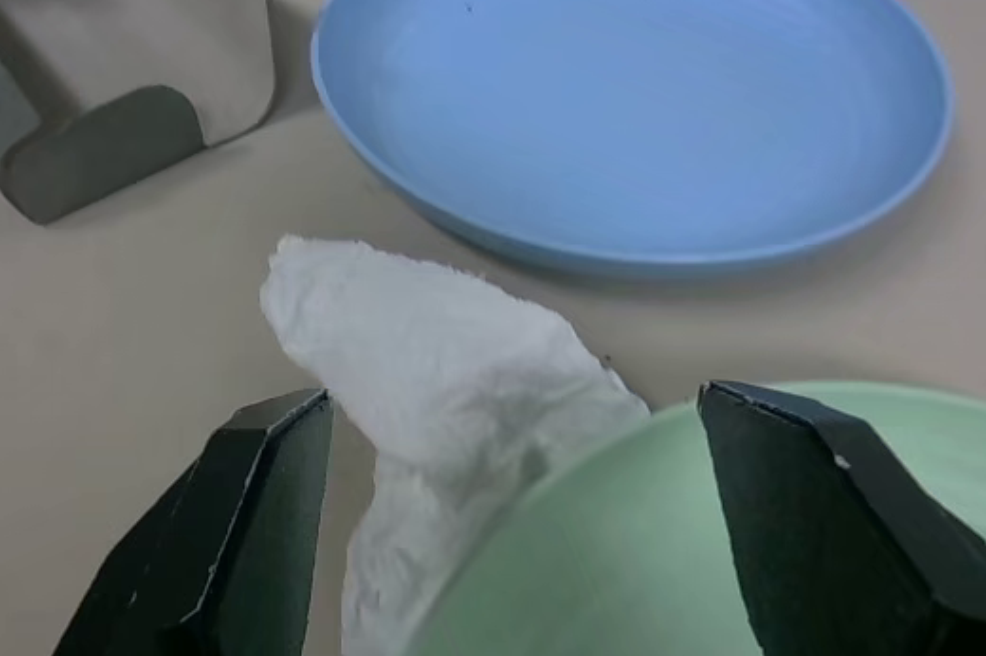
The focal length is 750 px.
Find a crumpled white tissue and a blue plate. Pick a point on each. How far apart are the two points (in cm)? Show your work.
Crumpled white tissue: at (440, 374), depth ~ 13.4 cm
Blue plate: at (630, 72), depth ~ 25.3 cm
Gap in the image plane ~ 11.7 cm
Depth gap = 25.3 - 13.4 = 11.9 cm
Total distance = sqrt(gap in the image plane**2 + depth gap**2) = sqrt(11.7**2 + 11.9**2) = 16.7 cm
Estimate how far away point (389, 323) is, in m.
0.140
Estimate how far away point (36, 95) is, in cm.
23.0
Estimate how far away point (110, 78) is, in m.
0.243
